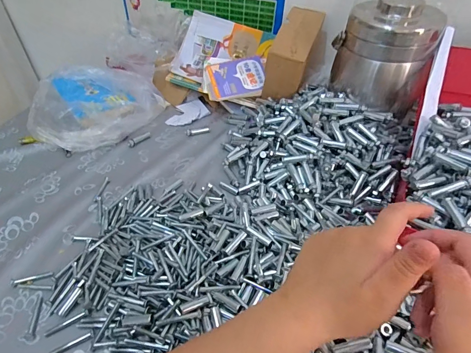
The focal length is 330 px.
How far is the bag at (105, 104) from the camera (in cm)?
73.6
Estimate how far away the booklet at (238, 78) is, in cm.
73.0
